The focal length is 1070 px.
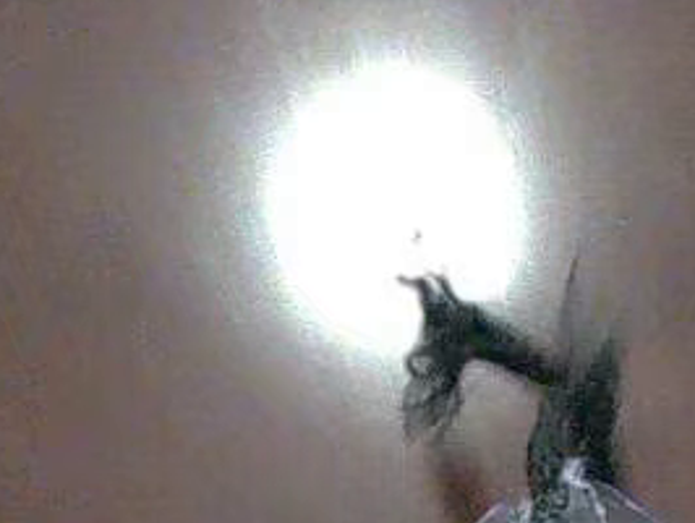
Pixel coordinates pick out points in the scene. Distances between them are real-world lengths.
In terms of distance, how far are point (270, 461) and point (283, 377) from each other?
0.47 inches

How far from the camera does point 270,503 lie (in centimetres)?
13.1

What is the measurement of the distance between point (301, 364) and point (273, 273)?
1.6 cm

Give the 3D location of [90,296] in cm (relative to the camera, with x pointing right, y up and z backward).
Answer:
(-3.6, -0.5, -15.2)

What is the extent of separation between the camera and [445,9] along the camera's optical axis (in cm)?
17.1

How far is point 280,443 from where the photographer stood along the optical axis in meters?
0.136

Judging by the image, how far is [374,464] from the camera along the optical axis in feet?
0.432

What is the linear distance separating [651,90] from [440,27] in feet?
0.112

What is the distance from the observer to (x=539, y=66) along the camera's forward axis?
16.3cm

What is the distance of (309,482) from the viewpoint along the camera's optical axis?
5.20 inches

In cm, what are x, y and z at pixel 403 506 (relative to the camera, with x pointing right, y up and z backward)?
(0.7, -3.0, -12.8)

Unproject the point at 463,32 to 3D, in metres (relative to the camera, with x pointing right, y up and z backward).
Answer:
(0.018, 0.035, -0.169)

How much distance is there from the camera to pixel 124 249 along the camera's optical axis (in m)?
0.156

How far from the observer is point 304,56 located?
171 mm

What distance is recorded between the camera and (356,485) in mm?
131
